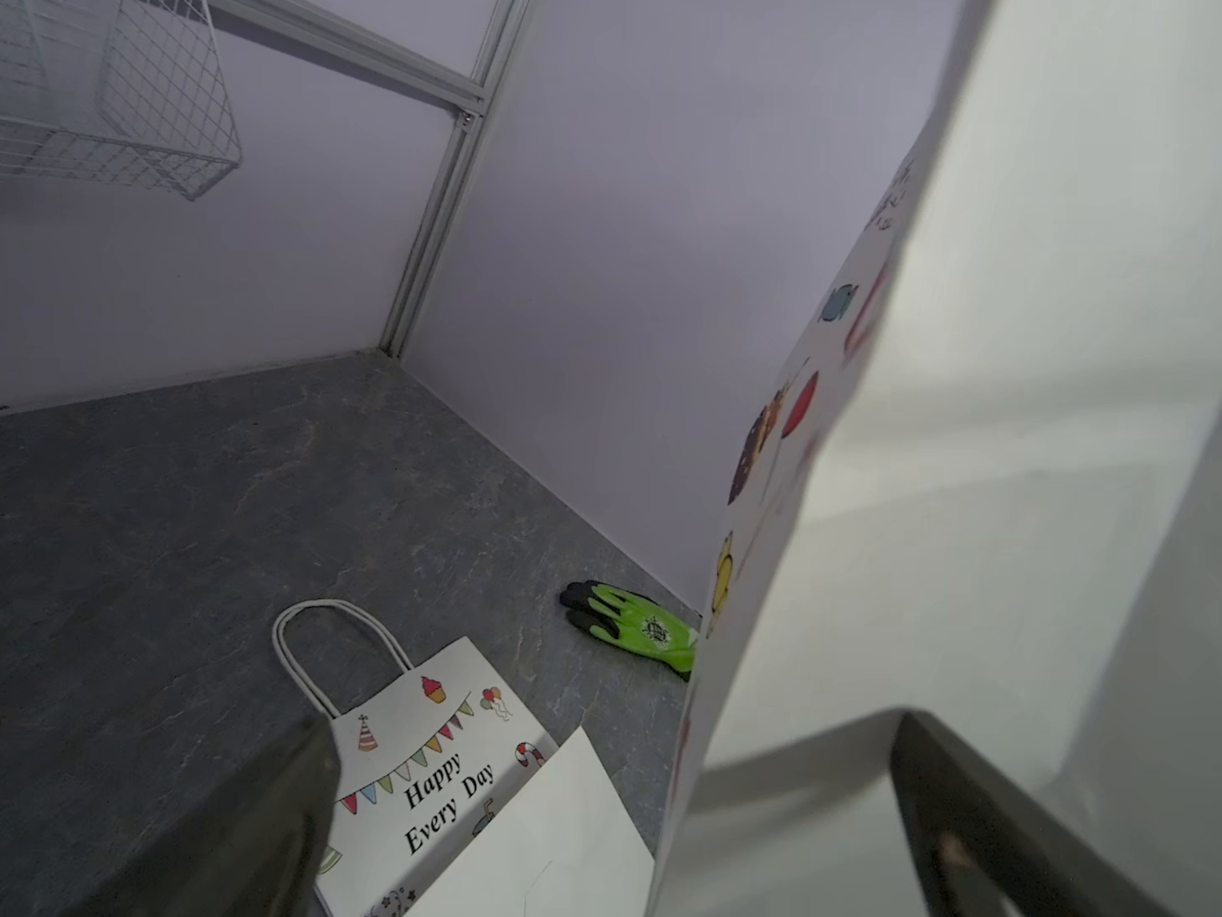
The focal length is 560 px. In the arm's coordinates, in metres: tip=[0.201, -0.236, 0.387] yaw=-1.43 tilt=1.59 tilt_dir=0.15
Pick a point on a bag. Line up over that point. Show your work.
Bag: at (442, 744)
Going straight down, the gripper lands at: (603, 744)
Gap right in the image ≈ 0.034 m (measured in the arm's xy plane; from this camera angle, the point appears left of the landing spot)
Gap up in the image ≈ 0.251 m
Image right, in the arm's axes = (cos(yaw), sin(yaw)) = (cos(-1.43), sin(-1.43)) = (0.140, -0.990)
Image up, in the arm's axes = (-sin(yaw), cos(yaw)) = (0.990, 0.140)
Move = gap right · image right + gap up · image up = 0.034 · (0.140, -0.990) + 0.251 · (0.990, 0.140) = (0.253, 0.001) m
New position = tip + move = (0.201, -0.236) + (0.253, 0.001) = (0.454, -0.235) m
Distance to move = √(0.253² + 0.001²) = 0.253 m
Lined up before the move (within 0.02 m)? 0.253 ≥ 0.02, so no
